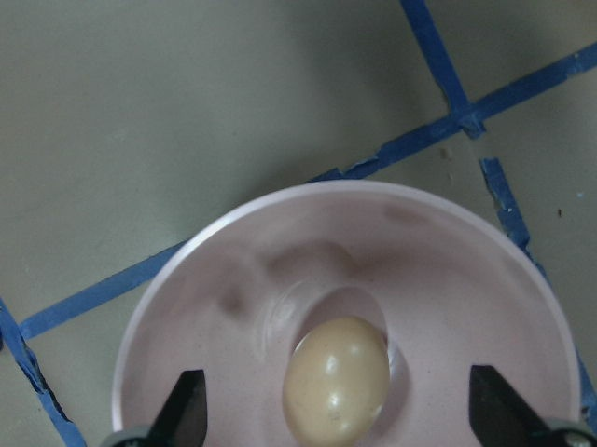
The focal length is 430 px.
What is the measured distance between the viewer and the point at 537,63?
19.1cm

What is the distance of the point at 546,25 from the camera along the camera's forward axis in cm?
18.9

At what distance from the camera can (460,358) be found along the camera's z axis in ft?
0.603

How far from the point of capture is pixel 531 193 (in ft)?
0.650

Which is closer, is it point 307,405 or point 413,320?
point 307,405

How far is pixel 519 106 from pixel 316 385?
15.0 cm

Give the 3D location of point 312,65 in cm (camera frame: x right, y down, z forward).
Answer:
(0.4, -7.0, 19.1)

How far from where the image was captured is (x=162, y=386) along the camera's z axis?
156 mm

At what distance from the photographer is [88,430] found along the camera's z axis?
210 millimetres

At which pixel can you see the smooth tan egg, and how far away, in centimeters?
[336, 373], 17.0 centimeters

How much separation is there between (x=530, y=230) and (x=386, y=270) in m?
0.072

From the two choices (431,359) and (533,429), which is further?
(431,359)

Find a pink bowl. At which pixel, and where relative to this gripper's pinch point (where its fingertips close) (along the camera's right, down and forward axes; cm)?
(215, 270), offset (-4.5, -4.0, 0.3)

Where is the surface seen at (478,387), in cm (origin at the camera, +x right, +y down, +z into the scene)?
(5.7, 5.3, 13.9)

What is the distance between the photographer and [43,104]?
19.1 cm

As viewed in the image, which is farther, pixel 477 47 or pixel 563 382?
pixel 477 47

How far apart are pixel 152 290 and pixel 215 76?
10.3 cm

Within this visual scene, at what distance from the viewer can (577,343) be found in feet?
0.680

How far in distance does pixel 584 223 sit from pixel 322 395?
5.66 inches
